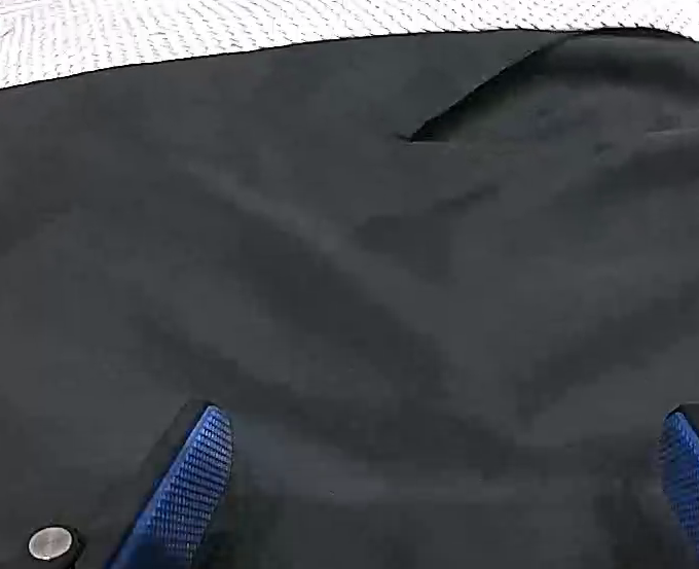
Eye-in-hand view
<question>Estimate how far from the lens point column 7, row 13 is. Measure in cm. Just the number.</question>
<answer>44.0</answer>
<question>How far off is point column 625, row 13 from point column 175, row 456 in cm? Just the number.</question>
<answer>38.1</answer>
<question>Is the separation between point column 166, row 454 and the camera under 6.1 cm?</question>
<answer>No.</answer>
<question>Is point column 175, row 456 or is point column 625, row 13 the farther one from the camera?</question>
<answer>point column 625, row 13</answer>
<question>Work out how far point column 7, row 13 is from point column 166, row 454. Measure in cm. Just the number.</question>
<answer>49.1</answer>
